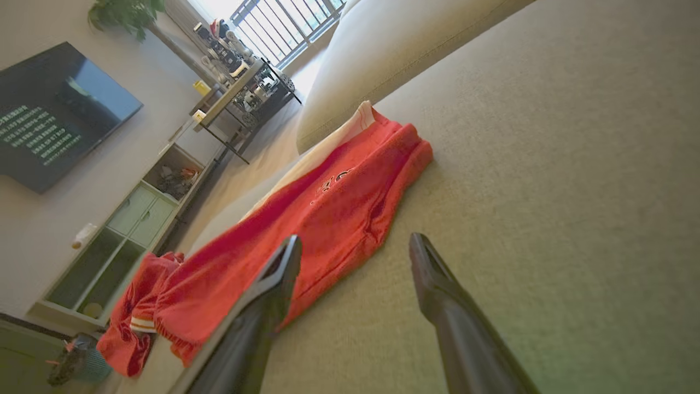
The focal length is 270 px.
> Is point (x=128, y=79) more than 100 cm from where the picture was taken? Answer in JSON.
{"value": true}
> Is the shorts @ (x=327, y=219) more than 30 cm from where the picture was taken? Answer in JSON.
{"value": false}
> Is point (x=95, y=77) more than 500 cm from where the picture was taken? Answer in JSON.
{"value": false}
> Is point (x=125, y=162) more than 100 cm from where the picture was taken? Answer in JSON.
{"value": true}
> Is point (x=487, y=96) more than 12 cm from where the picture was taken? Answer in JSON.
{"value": true}
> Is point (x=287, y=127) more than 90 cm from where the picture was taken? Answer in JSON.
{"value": true}
